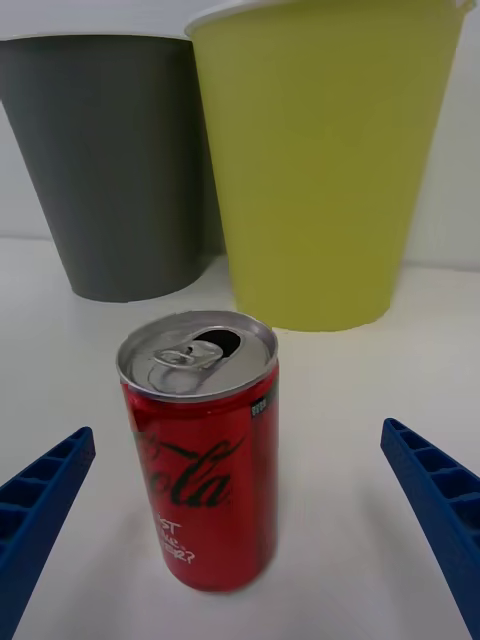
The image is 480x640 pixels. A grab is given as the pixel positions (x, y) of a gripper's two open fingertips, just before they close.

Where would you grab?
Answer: [[100, 429], [306, 403]]

